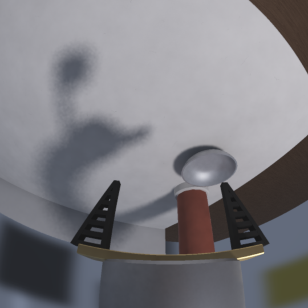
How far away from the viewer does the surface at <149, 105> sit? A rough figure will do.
approximately 22 centimeters
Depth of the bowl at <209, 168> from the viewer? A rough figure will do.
approximately 31 centimeters
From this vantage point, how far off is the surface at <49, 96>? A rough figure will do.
approximately 20 centimeters
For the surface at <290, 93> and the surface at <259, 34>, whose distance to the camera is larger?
the surface at <290, 93>
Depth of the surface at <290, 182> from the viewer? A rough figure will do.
approximately 177 centimeters
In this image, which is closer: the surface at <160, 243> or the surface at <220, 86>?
the surface at <220, 86>
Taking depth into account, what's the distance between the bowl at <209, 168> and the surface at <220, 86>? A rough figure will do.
approximately 18 centimeters
